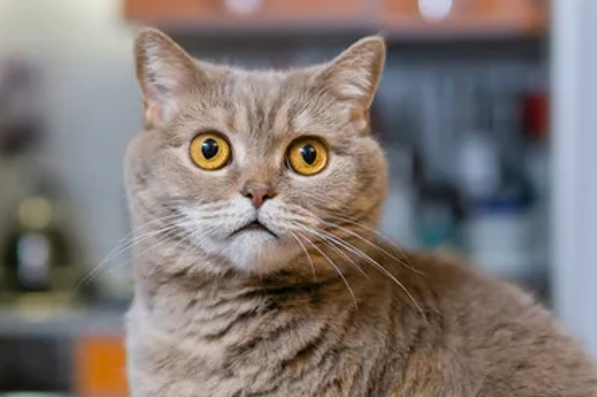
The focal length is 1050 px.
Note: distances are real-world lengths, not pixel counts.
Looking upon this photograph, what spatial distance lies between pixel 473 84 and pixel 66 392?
1240 mm

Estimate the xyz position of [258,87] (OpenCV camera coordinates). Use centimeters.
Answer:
(-4, -10, 95)

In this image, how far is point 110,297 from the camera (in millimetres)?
2387

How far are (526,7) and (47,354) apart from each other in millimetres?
1262

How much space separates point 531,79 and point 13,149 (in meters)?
1.33

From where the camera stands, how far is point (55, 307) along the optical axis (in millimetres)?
2336

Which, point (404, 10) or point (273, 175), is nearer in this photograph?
point (273, 175)

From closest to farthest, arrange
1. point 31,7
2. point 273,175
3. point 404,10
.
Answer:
point 273,175 < point 404,10 < point 31,7

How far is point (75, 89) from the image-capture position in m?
2.73

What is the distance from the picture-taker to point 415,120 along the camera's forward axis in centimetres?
264

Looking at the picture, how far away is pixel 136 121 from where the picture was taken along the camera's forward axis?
2725mm

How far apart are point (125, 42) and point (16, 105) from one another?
327mm

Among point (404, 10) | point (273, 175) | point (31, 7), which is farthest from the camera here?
point (31, 7)

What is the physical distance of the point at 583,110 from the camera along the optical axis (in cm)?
154

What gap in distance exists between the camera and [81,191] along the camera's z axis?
273 cm

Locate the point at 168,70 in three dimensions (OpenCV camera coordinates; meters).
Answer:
(-0.12, -0.11, 0.94)

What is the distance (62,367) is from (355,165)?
1.39 m

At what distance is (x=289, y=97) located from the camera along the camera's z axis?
94cm

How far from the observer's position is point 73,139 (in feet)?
8.96

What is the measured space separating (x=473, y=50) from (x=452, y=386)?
1.83 m

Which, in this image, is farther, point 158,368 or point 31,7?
point 31,7

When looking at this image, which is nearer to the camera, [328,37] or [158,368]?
[158,368]

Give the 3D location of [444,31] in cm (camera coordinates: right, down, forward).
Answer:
(32, -36, 232)
